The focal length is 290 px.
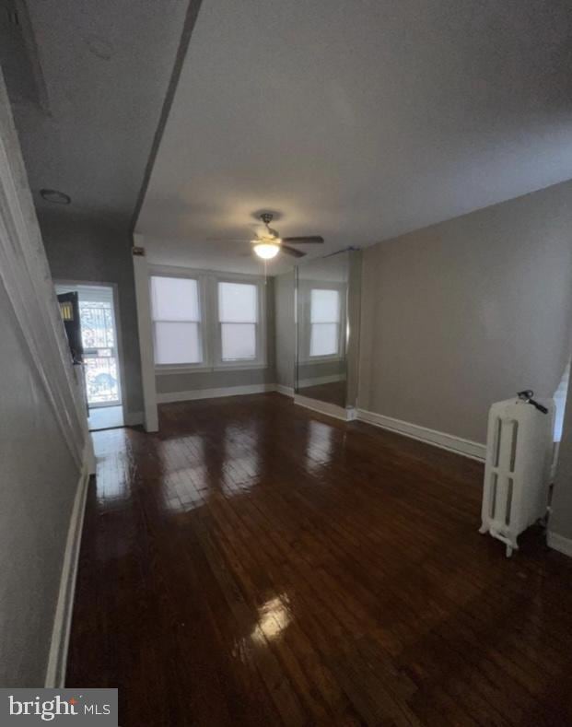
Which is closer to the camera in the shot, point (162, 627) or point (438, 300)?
point (162, 627)

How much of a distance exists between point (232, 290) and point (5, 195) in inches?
197

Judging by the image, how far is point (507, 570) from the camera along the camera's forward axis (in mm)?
1626

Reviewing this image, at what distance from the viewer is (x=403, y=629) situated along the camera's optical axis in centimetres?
130

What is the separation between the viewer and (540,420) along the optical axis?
1717 mm

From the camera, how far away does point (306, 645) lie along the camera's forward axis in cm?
123

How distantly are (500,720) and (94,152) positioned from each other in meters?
3.82

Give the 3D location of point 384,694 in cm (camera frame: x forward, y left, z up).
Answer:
(106, -36, -122)

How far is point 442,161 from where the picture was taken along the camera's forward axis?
209 cm

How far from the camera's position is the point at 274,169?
2.16m

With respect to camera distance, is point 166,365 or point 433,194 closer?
point 433,194

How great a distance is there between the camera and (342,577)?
1.58 meters

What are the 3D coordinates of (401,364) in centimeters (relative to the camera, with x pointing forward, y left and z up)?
(381, -153, -1)

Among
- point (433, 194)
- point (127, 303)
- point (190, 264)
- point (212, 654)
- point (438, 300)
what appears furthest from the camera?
point (190, 264)

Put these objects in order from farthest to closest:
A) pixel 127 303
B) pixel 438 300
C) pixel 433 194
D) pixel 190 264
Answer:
pixel 190 264, pixel 127 303, pixel 438 300, pixel 433 194

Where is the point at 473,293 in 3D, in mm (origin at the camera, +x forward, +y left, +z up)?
(2992, -1960, 730)

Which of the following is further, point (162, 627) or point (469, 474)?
point (469, 474)

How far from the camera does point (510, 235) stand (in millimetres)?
2695

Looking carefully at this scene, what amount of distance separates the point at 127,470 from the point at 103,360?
3.03 meters

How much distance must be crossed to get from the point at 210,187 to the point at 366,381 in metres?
3.18

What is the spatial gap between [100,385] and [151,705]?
529 centimetres

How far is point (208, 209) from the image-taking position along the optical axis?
2.90 m

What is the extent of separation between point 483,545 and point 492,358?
5.96 ft
